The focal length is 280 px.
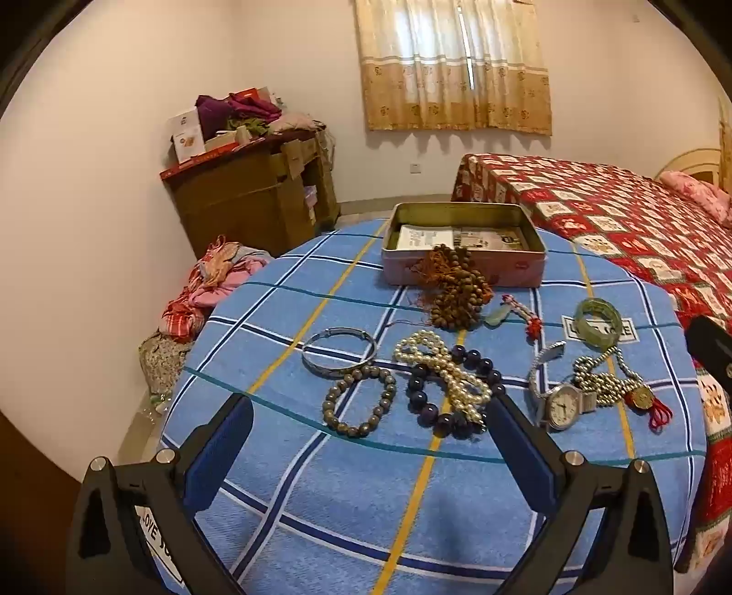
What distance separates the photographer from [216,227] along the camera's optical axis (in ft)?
3.790

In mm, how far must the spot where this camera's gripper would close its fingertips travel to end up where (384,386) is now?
93

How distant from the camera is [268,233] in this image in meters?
1.178

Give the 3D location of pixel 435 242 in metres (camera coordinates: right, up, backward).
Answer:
(0.097, 0.106, -0.393)

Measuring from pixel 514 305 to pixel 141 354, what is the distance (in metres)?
1.224

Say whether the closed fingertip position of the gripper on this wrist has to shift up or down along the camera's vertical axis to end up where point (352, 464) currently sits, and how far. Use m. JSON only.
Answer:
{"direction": "down", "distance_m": 0.063}

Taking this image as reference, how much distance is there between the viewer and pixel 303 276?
36.5cm

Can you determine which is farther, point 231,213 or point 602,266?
point 231,213

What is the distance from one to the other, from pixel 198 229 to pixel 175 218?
14.4 centimetres

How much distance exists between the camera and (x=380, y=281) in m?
0.343

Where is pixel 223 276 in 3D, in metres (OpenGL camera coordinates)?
(-0.605, 0.161, -1.055)

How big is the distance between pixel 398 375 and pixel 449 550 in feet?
0.477

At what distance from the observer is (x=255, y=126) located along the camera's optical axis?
1137mm

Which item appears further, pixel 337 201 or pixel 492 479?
pixel 337 201

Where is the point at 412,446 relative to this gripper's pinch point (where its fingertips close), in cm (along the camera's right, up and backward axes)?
(3.0, -5.4, -4.4)

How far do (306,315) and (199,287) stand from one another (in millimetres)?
992

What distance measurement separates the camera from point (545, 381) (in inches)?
7.78

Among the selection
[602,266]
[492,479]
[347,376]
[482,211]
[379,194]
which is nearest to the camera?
[492,479]

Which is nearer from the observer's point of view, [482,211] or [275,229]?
[482,211]

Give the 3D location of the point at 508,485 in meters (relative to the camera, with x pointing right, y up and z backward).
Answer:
(0.086, -0.104, -0.134)

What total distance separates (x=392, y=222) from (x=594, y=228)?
0.431 meters

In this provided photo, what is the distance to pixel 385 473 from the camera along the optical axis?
159 mm

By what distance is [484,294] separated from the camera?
251 millimetres

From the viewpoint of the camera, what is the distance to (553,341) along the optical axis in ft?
0.741

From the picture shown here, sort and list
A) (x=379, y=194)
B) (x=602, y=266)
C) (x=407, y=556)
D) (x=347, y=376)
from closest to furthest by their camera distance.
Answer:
(x=407, y=556) < (x=347, y=376) < (x=602, y=266) < (x=379, y=194)

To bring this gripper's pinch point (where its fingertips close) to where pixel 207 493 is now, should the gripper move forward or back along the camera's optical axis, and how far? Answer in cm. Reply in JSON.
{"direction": "back", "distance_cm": 6.9}

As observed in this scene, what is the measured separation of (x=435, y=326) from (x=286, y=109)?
223.6cm
